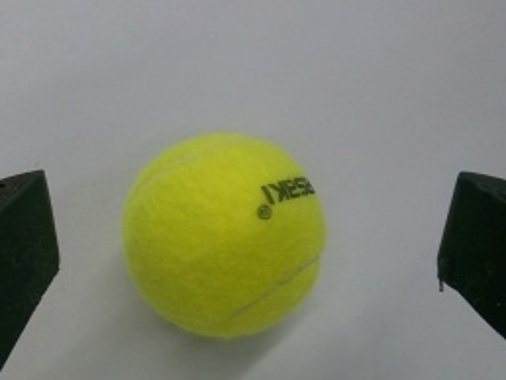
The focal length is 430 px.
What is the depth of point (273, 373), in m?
0.156
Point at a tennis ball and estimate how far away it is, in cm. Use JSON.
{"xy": [226, 222], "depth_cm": 11.0}
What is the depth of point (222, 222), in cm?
11.0
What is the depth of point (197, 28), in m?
0.214
